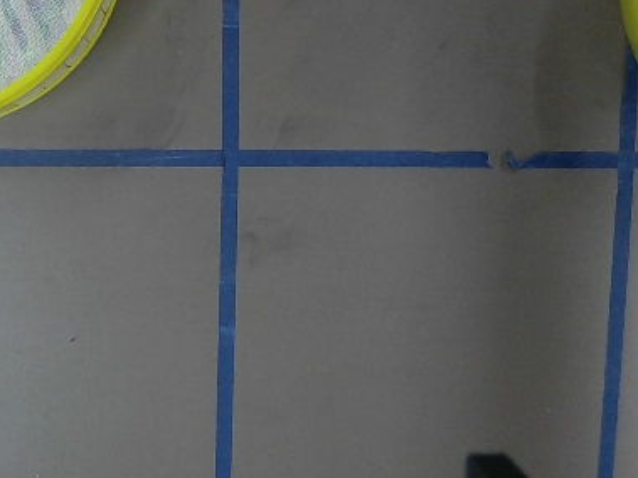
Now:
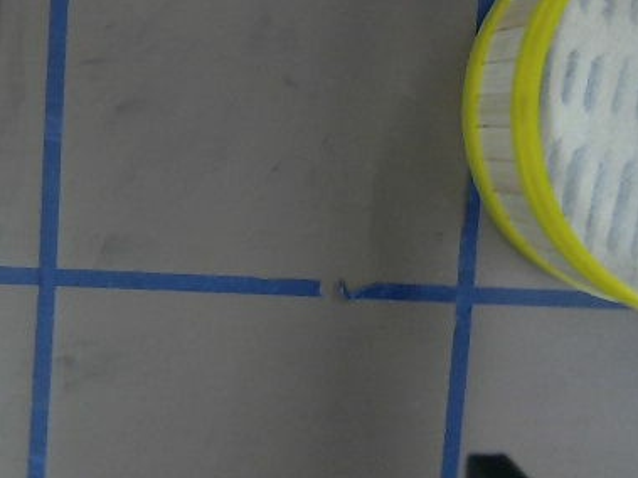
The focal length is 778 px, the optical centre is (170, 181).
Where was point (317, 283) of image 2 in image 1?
[485, 154]
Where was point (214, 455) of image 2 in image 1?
[391, 321]
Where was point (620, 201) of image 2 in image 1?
out of view
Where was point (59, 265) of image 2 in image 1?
[241, 146]
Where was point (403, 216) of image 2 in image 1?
[565, 86]
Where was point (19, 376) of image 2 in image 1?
[206, 253]
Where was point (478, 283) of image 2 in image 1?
out of view
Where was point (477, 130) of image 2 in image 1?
out of view
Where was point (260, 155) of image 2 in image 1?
[427, 33]
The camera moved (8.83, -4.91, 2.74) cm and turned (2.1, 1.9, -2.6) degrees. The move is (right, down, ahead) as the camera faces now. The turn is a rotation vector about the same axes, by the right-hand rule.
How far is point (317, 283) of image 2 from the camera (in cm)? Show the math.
In image 1: (485, 154)
Lens distortion: small
Without the rotation = (485, 154) rotated by (-2.1, -1.9, 2.6) degrees = (456, 196)
Parallax in x = 456 - 317 = 139 px
Pixels from centre = 456 - 170 = 286 px
Depth = (focal length · move right - pixels from centre · move ahead) / parallax = (778 · 8.83 - 286 · 2.74) / 139 = (6869.74 - 783.64) / 139 = 6086.1 / 139 = 43.8 cm
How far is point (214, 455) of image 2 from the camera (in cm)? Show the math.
In image 1: (391, 321)
Lens distortion: small
Without the rotation = (391, 321) rotated by (-2.1, -1.9, 2.6) degrees = (358, 359)
Parallax in x = 358 - 214 = 144 px
Pixels from centre = 358 - 170 = 188 px
Depth = (focal length · move right - pixels from centre · move ahead) / parallax = (778 · 8.83 - 188 · 2.74) / 144 = (6869.74 - 515.12) / 144 = 6354.62 / 144 = 44.1 cm
